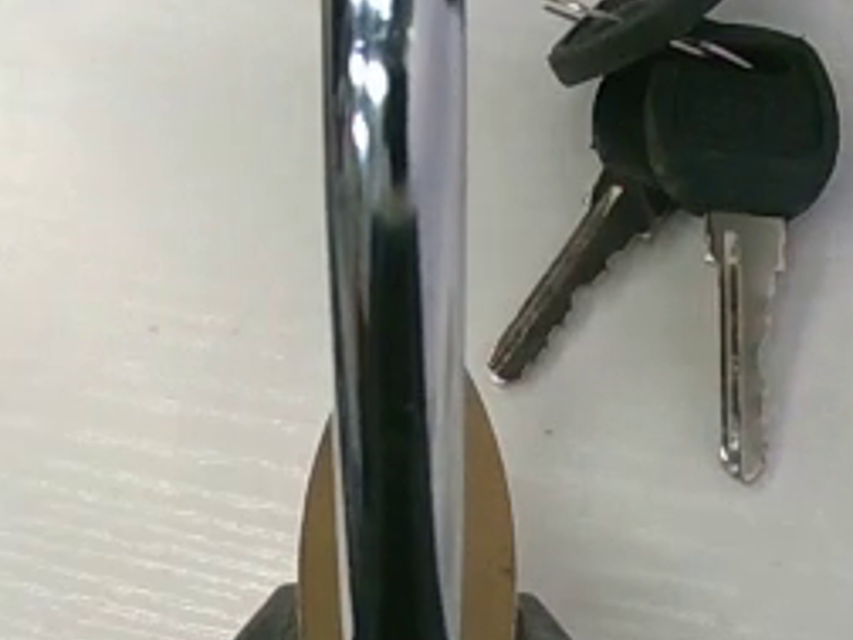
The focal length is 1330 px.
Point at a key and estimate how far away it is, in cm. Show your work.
Position in the image: (736, 140)
Opposite edges: (741, 28), (741, 479)
Apparent span = 479 - 28 = 451 px
Physical span ~ 6.3 cm
Depth = focal length * physical span / apparent span = 1330 * 6.3 / 451 = 18.6 cm
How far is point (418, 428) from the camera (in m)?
0.081
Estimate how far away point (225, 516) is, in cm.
17.7
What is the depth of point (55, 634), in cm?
17.3
